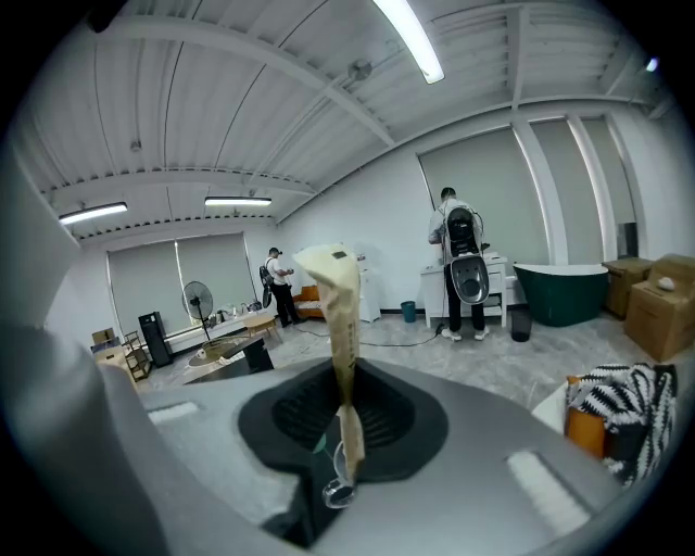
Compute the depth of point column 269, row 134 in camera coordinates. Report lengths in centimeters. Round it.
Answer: Approx. 159 cm.
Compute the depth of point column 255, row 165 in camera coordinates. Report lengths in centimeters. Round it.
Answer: Approx. 212 cm.
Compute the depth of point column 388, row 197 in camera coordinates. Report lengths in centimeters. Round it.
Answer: Approx. 262 cm.
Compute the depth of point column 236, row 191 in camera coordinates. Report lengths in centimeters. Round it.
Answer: Approx. 267 cm.
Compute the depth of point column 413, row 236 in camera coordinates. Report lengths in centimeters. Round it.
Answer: Approx. 251 cm.
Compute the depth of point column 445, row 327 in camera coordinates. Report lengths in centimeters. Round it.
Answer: Approx. 185 cm.
